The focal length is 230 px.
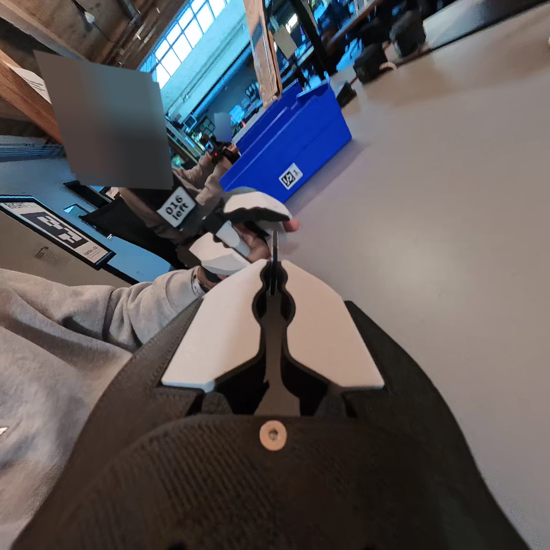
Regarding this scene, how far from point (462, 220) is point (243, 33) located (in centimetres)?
699.0

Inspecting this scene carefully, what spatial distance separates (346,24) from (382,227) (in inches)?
120.63

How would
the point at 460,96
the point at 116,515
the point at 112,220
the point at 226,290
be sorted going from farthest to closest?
1. the point at 112,220
2. the point at 460,96
3. the point at 226,290
4. the point at 116,515

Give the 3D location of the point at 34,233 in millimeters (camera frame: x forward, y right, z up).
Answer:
(3261, -3404, 586)

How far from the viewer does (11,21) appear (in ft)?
8.31

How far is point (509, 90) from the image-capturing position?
0.773 feet

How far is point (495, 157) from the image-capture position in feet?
0.65

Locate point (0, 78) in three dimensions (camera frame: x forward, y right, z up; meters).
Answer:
(1.302, -1.548, 1.106)

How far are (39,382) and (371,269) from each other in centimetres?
36.9

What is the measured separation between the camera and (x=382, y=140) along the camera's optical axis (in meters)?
0.36

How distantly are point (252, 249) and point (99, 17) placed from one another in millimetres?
6231

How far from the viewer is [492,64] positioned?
281 millimetres

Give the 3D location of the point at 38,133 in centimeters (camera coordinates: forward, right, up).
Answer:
(420.4, -430.8, 257.2)

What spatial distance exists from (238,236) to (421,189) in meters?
0.20

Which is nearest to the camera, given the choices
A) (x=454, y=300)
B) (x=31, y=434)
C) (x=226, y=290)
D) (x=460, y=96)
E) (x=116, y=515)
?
(x=116, y=515)

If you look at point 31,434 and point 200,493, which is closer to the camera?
point 200,493

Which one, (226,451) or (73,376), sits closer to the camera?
(226,451)

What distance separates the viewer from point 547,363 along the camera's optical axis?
0.11 metres

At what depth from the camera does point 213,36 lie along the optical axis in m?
4.88

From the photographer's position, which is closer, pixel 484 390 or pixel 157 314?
pixel 484 390

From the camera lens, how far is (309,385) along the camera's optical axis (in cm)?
7.0

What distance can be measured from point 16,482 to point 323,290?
1.005ft

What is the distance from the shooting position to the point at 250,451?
0.05 metres
